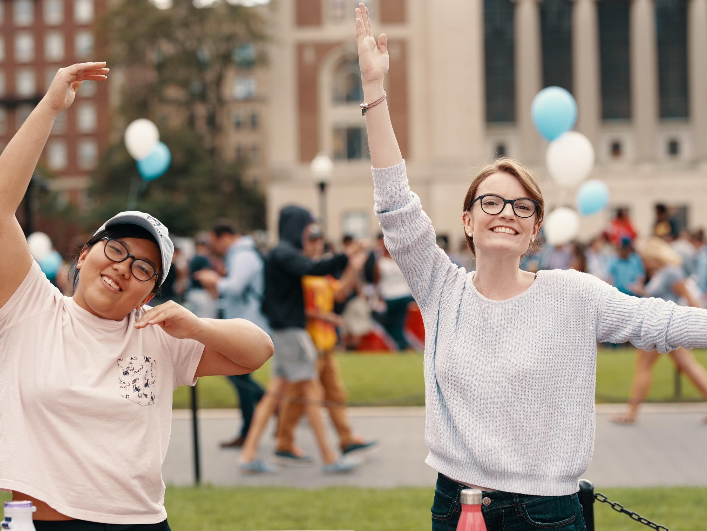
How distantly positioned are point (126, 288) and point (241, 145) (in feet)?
228

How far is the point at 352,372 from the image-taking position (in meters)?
11.2

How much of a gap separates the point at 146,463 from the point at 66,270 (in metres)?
11.0

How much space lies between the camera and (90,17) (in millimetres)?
65456

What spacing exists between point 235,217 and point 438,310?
39497 millimetres

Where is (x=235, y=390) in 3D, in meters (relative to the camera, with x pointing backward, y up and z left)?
(-9.16, -1.45, 1.37)

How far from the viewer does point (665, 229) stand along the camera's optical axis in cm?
1241

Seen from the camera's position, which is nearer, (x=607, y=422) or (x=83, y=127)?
(x=607, y=422)

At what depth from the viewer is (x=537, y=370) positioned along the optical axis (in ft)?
7.46

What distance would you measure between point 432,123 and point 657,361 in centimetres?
2953

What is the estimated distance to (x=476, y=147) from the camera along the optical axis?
131 feet

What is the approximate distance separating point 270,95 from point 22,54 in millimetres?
36741

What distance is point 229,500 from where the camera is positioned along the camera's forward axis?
548 centimetres

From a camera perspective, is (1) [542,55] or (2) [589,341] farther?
(1) [542,55]

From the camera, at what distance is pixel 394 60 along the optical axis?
134 feet

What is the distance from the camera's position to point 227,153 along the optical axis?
5128cm

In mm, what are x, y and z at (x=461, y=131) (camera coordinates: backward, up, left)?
(-39627, 6658, -5386)

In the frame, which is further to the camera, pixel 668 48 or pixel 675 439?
pixel 668 48

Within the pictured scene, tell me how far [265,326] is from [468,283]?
583 centimetres

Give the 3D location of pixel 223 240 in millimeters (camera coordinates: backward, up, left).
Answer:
(-7847, 252, 1294)

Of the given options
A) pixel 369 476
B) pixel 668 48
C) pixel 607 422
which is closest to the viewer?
pixel 369 476

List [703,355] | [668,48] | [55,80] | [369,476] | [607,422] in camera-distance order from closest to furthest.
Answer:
[55,80], [369,476], [607,422], [703,355], [668,48]

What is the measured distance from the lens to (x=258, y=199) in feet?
148
